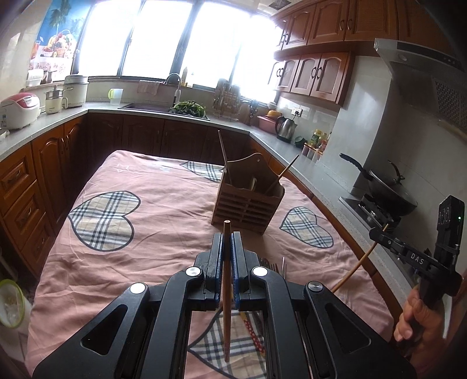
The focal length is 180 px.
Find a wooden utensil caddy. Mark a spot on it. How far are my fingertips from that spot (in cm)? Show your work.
Where the fingertips would meet: at (224, 238), depth ≈ 13.1 cm
Wooden utensil caddy: at (250, 209), depth ≈ 42.1 cm
Forward = object depth − fingertip depth = 42.1 − 13.1 = 29.0 cm
Right of the fingertips ≈ 6.1 cm
Down from the fingertips ≈ 0.8 cm
Straight-line distance = √(forward² + right² + down²) = √(29.0² + 6.1² + 0.8²) = 29.6 cm
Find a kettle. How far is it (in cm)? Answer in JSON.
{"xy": [286, 131], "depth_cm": 156.2}
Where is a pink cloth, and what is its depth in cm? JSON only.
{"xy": [81, 279], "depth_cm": 20.5}
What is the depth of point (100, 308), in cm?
18.2
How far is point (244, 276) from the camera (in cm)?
7.3
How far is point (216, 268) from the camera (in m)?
0.079
